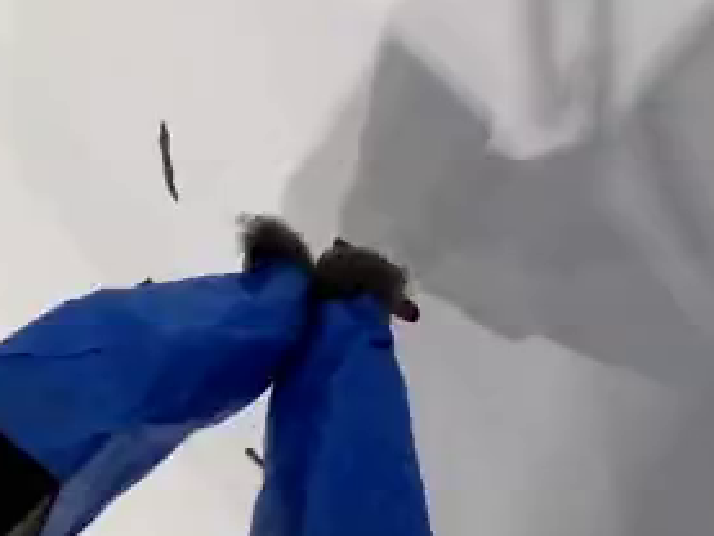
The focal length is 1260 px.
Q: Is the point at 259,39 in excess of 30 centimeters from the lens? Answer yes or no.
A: no
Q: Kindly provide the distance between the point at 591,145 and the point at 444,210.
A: 2.1 centimeters
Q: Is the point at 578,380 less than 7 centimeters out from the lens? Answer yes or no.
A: no
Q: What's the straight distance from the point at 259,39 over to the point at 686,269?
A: 6.2 centimeters
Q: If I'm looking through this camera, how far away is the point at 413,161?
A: 15.5 centimeters
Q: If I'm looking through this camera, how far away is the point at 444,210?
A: 15.4 centimeters
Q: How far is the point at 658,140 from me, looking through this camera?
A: 13.6 centimeters
